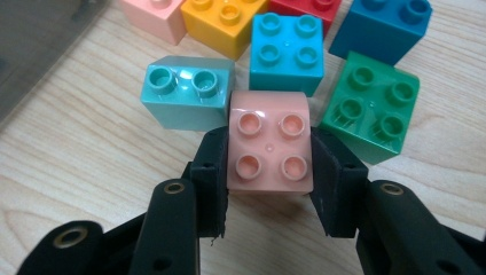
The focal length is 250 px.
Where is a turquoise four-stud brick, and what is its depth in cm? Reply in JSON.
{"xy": [287, 52], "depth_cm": 10.9}
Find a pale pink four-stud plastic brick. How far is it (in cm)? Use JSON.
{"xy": [269, 142], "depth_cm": 8.7}
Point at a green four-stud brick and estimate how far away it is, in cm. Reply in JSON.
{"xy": [371, 108], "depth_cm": 10.1}
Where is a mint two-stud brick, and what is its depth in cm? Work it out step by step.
Position in the image: (187, 95)
Opposite edges: (142, 89), (227, 96)
Apparent size = √((227 - 142)² + (96 - 89)²) = 85 px
Physical size ≈ 2.8 cm
Distance from the camera = focal length · physical size / apparent size = 250 · 2.8 / 85 = 8.2 cm
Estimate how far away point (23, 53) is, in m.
0.130
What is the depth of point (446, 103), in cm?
12.1
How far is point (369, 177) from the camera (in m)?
0.110
